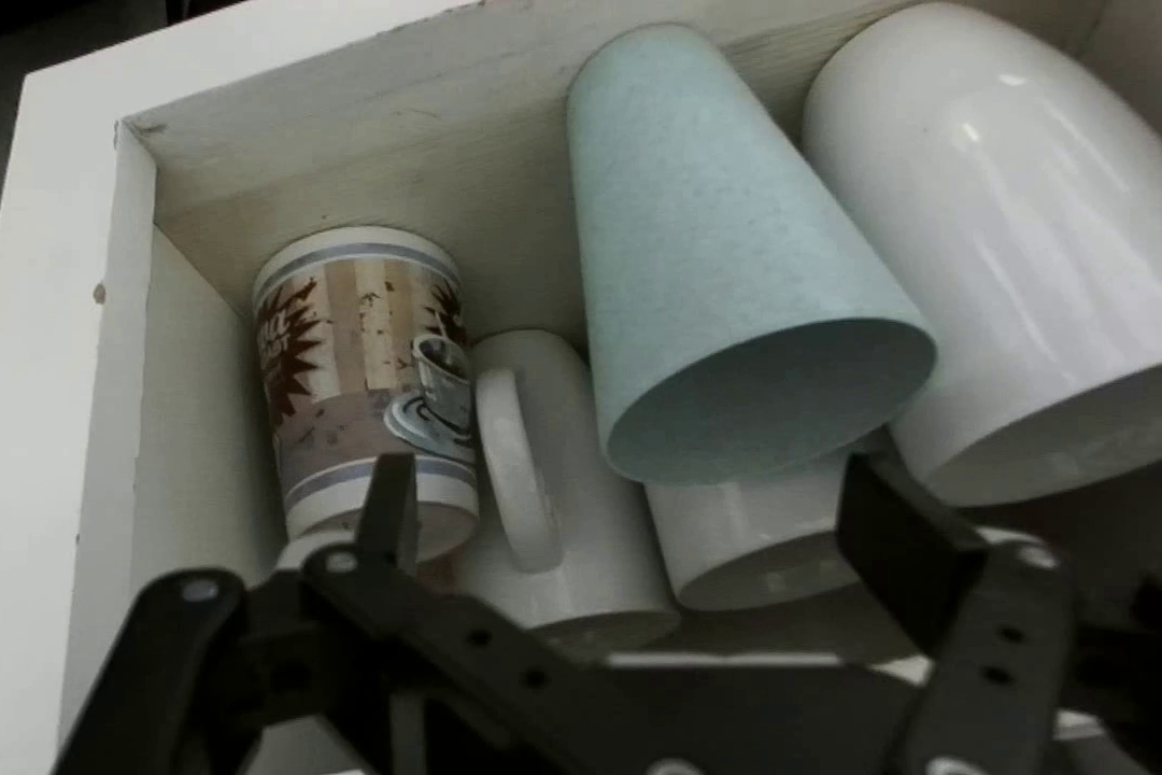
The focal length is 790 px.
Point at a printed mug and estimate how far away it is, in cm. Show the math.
Position in the image: (367, 377)
Edges: (266, 406), (470, 385)
Apparent size = sqrt((470 - 266)^2 + (406 - 385)^2) = 205 px
Physical size: about 7.5 cm
Depth = focal length * physical size / apparent size = 790 * 7.5 / 205 = 28.9 cm
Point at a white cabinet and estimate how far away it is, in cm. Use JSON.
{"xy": [56, 269], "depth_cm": 22.3}
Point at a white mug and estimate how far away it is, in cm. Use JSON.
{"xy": [574, 483], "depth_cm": 31.3}
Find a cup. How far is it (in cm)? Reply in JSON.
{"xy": [723, 236], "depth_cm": 19.7}
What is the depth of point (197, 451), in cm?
25.8
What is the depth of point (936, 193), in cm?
22.0
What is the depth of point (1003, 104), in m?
0.22
